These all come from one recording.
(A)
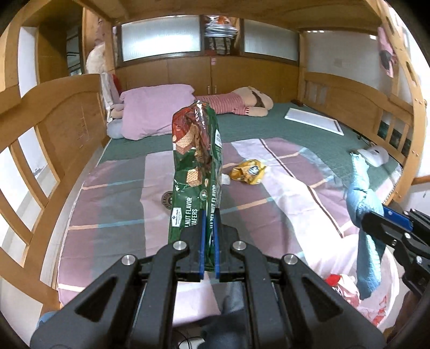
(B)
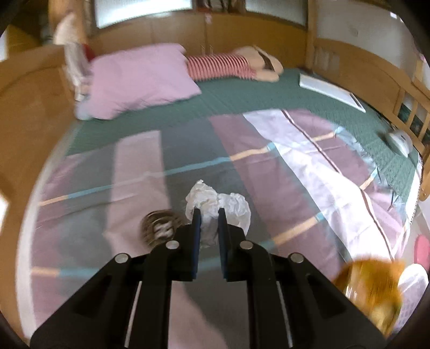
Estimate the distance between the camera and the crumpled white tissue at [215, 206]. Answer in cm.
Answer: 11.8 cm from the camera.
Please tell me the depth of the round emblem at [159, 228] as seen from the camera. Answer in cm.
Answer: It's roughly 26.0 cm from the lens.
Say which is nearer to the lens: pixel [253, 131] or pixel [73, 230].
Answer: Pixel [73, 230] is nearer.
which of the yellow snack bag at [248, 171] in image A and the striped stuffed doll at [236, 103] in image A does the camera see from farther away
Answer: The striped stuffed doll lies farther out.
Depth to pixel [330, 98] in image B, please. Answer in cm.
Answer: I'd say 69.9 cm.
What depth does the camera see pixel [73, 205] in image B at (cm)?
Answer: Somewhere near 28.6 cm.
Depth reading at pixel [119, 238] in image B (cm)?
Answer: That's 23.9 cm.
